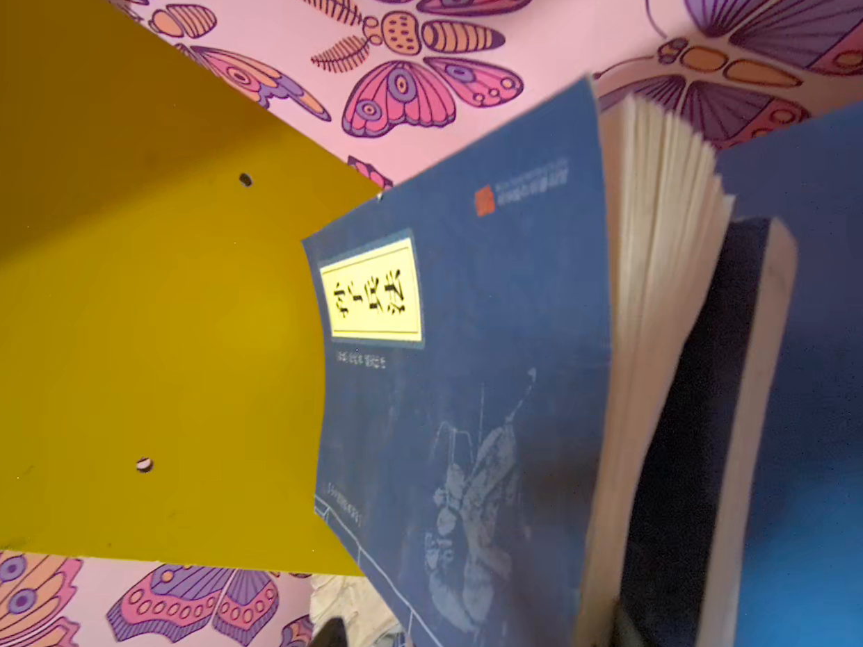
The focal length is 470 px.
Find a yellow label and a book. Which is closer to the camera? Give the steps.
Yellow label: pixel (371, 284), depth: about 17.7 cm
Book: pixel (514, 281), depth: about 10.8 cm
Depths: 10.8 < 17.7
Closer: book
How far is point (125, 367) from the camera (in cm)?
19.3
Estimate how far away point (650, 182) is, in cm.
8.6
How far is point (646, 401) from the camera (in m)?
0.091
